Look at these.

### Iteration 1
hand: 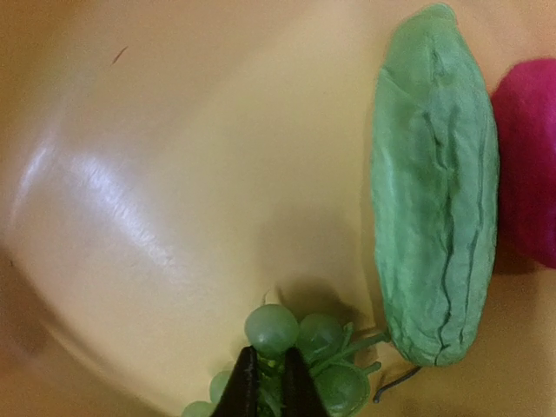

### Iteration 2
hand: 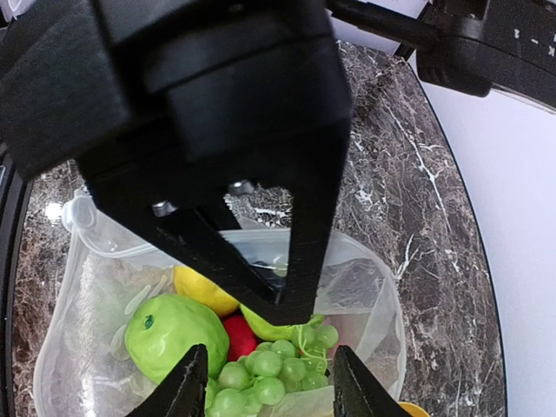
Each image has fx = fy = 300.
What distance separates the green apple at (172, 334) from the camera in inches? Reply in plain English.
It's about 7.3 in away.
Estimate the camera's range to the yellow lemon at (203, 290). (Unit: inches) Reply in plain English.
I'd say 9.1 in.
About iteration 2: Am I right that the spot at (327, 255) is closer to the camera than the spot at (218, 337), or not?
Yes.
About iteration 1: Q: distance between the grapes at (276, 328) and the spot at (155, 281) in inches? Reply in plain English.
Close to 2.0 in.
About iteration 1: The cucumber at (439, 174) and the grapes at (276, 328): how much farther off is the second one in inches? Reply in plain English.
I'd say 1.1 in.
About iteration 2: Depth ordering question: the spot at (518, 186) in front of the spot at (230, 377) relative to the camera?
No.
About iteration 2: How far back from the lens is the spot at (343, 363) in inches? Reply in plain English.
Approximately 3.2 in.
